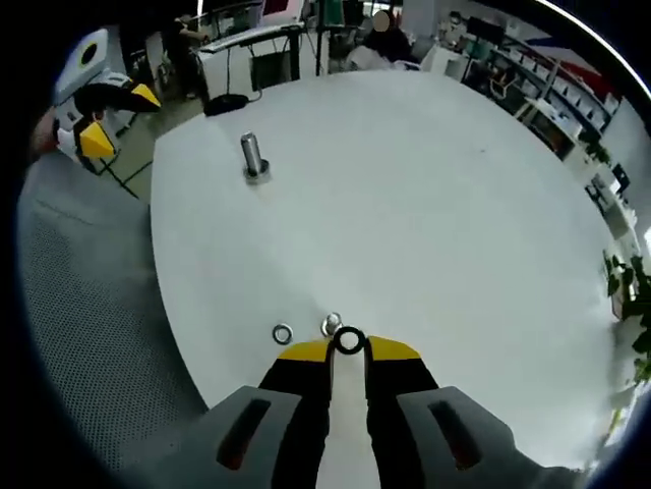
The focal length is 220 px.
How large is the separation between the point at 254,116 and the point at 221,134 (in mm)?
80

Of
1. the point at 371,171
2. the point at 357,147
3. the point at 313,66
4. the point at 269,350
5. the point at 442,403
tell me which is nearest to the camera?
the point at 442,403

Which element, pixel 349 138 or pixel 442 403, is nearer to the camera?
pixel 442 403

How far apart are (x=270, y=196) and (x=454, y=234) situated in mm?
233

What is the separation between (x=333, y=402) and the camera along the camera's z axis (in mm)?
148

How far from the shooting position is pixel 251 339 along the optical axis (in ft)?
0.56

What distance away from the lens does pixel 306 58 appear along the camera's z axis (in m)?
1.44

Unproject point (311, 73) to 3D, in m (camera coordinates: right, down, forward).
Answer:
(-0.275, -1.620, 1.588)

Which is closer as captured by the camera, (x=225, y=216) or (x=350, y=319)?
(x=350, y=319)

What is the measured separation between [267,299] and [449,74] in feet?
13.99

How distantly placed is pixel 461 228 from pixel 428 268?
82 mm

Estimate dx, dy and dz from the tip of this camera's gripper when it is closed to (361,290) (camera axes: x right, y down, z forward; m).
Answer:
(0.009, -0.010, 0.073)

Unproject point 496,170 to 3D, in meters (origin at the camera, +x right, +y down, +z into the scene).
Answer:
(0.310, -0.143, 0.327)

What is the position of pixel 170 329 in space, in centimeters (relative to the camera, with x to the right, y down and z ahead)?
(-18.3, 9.3, 16.3)

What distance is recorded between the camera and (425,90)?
20.31 inches

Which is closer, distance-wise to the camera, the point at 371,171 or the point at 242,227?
the point at 242,227

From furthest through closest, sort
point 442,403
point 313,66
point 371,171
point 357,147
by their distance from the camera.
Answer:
point 313,66
point 357,147
point 371,171
point 442,403

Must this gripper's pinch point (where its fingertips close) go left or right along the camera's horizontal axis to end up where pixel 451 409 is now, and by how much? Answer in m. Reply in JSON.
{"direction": "right", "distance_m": 0.022}

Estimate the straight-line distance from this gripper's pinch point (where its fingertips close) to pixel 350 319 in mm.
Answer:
61

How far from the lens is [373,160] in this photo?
297 millimetres

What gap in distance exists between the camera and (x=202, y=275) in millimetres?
195

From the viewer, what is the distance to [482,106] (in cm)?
54.4

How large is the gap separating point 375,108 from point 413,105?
118 millimetres

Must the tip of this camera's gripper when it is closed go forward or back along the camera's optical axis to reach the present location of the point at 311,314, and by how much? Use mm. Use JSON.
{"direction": "forward", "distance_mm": 59}

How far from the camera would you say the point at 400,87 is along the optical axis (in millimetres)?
498

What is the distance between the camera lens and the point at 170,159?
0.29 meters

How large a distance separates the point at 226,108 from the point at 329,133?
27.5cm
